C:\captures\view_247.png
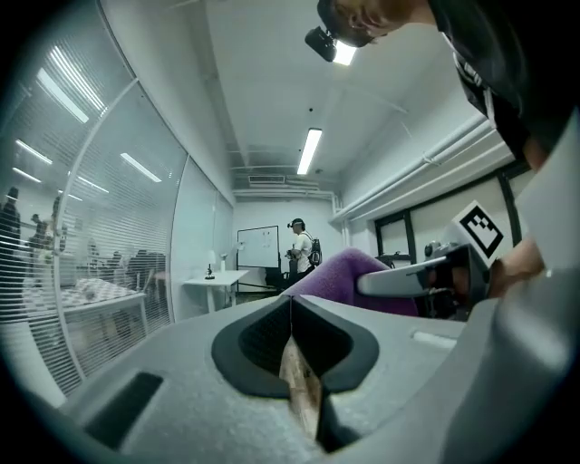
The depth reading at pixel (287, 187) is 3.70 metres.
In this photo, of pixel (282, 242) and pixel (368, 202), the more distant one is pixel (282, 242).
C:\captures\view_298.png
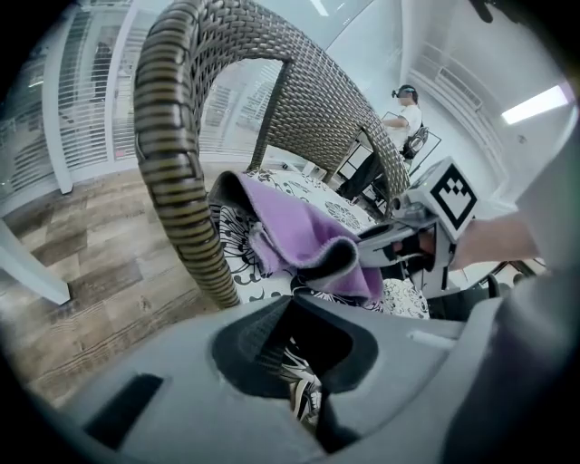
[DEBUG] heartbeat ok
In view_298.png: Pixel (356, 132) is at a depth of 0.31 metres.
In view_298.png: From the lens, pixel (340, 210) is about 0.31 metres away.
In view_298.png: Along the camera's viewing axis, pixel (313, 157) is 0.33 metres out.
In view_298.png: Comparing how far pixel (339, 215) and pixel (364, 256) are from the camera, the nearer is pixel (364, 256).
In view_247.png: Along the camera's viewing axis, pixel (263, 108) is 1.90 metres out.
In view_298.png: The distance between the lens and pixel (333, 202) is 0.32 metres.
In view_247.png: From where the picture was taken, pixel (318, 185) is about 3.88 metres away.
